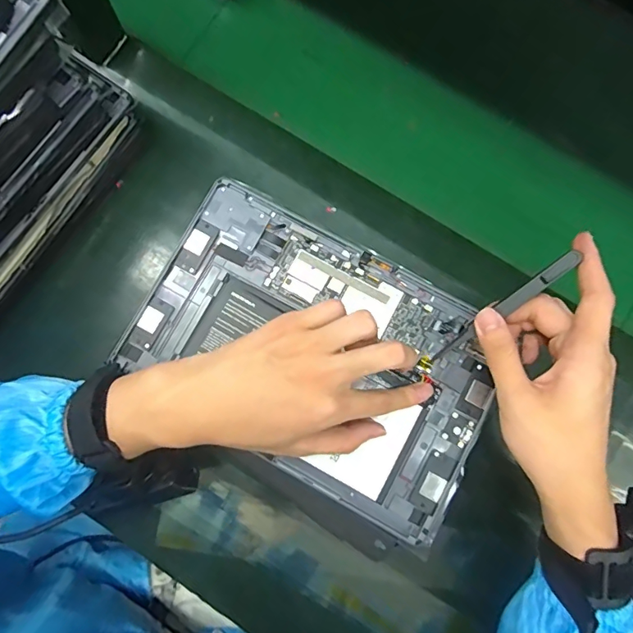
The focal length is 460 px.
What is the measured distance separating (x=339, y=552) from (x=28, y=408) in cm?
39.8

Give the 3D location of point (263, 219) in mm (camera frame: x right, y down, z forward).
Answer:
(-40, -73, 346)

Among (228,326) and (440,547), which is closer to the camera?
(228,326)

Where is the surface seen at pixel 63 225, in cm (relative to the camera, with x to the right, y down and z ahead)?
(-23.0, -8.3, 41.6)

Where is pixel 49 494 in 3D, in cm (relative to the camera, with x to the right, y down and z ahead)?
(-17.2, 11.5, 29.5)

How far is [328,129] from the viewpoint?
18.23 inches

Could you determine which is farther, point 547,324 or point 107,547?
point 107,547

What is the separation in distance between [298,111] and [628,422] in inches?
16.52

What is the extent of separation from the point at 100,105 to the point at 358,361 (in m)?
0.31

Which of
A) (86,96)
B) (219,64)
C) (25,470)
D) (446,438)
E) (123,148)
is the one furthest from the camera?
(219,64)

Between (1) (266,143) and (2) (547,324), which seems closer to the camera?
(2) (547,324)

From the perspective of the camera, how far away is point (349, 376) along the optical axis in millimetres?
271

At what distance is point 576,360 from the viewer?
26.1cm

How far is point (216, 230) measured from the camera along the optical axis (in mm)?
347

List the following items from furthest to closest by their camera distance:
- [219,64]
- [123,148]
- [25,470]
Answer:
1. [219,64]
2. [123,148]
3. [25,470]

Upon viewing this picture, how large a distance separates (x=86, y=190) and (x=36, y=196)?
4.9 centimetres

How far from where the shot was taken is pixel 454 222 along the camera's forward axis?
473mm

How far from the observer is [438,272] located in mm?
422

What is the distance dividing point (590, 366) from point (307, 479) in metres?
0.19

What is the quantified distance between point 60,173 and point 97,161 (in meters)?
0.04

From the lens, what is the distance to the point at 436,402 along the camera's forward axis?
1.073 feet

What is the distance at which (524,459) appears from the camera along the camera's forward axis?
0.28m

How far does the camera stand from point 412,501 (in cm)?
31.8
